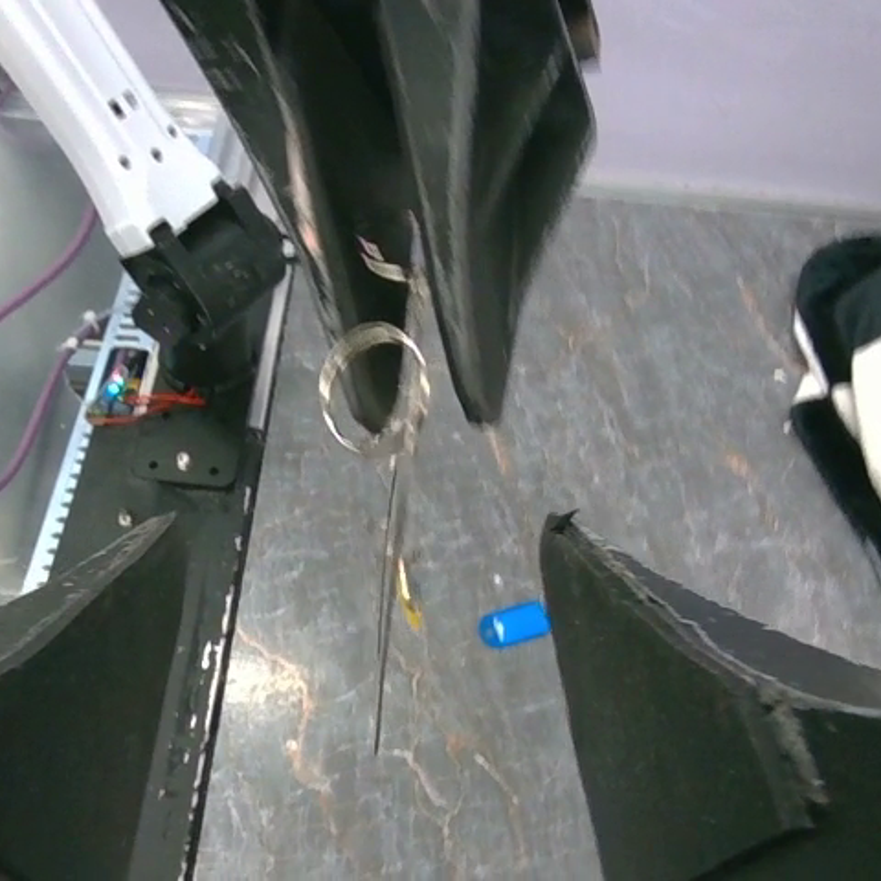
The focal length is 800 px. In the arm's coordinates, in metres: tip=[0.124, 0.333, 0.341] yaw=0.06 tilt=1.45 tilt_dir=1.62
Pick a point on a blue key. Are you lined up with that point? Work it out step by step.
Blue key: pixel (512, 624)
Spot straight below the gripper: (327, 800)
Offset right in the image ~ 0.110 m
Offset up in the image ~ 0.099 m
Image right, in the arm's axes = (cos(yaw), sin(yaw)) = (cos(0.06), sin(0.06)) = (0.998, 0.060)
Image up, in the arm's axes = (-sin(yaw), cos(yaw)) = (-0.060, 0.998)
Move = offset right * image right + offset up * image up = 0.110 * (0.998, 0.060) + 0.099 * (-0.060, 0.998) = (0.104, 0.105) m
Target = tip + move = (0.124, 0.333) + (0.104, 0.105) = (0.228, 0.438) m
Length of the move = sqrt(0.104**2 + 0.105**2) = 0.148 m
Lined up (within 0.02 m)? 0.148 >= 0.02, so no
